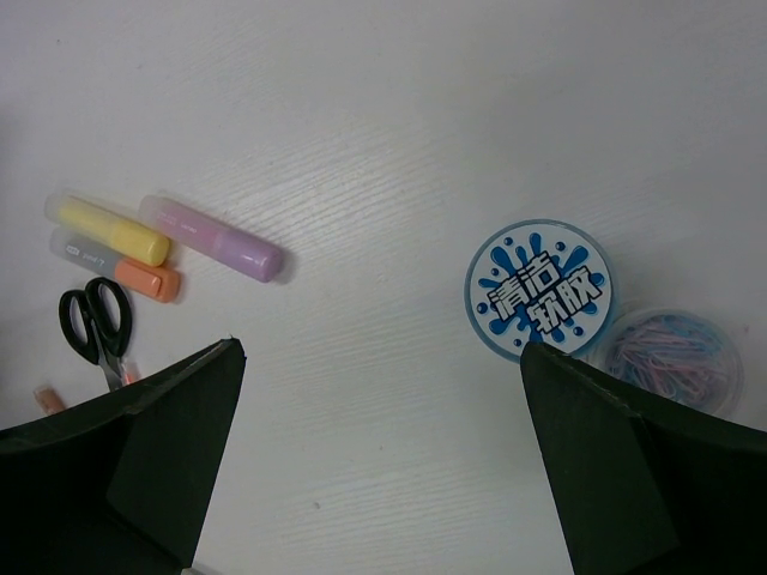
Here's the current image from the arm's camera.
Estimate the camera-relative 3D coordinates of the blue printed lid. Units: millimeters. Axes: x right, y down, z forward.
(69, -3, 201)
